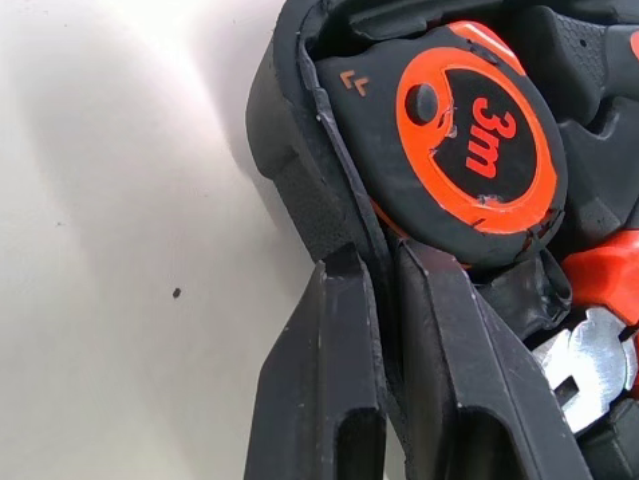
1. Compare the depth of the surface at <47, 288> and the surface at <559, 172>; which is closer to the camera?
The surface at <47, 288>
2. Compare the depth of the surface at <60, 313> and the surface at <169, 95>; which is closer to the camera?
The surface at <60, 313>
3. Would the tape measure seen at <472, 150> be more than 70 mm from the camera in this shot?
Yes
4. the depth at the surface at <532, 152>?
122 mm
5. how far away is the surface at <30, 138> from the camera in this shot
108 mm
